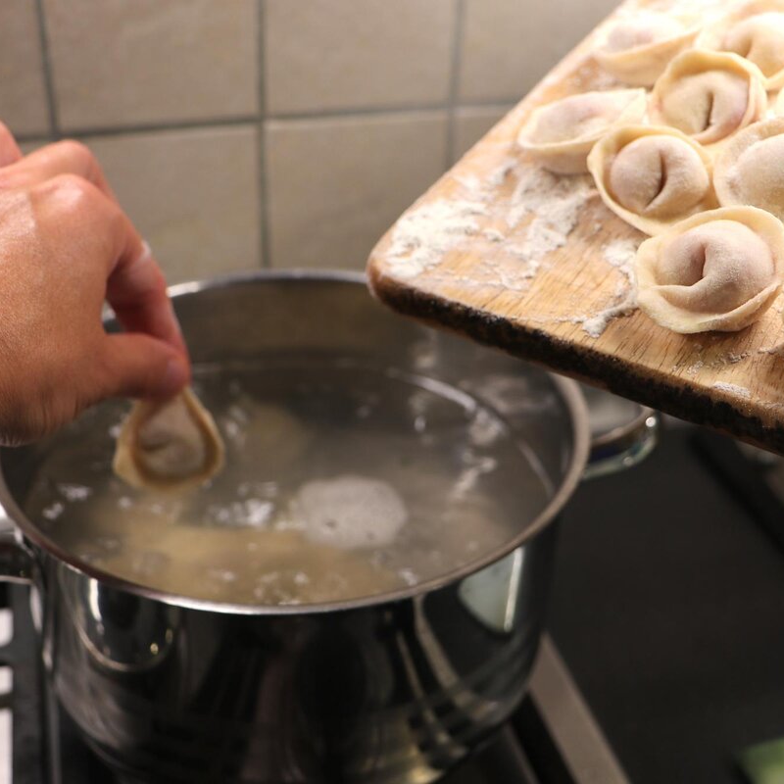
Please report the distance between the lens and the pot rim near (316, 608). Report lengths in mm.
507 mm
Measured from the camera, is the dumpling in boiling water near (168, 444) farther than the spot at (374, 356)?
nope
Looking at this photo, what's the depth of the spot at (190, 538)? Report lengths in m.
0.637 m
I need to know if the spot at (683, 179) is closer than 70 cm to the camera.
yep
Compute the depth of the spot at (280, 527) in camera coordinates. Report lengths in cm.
64.7 cm
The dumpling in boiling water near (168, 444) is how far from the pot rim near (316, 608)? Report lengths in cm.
14.8 cm
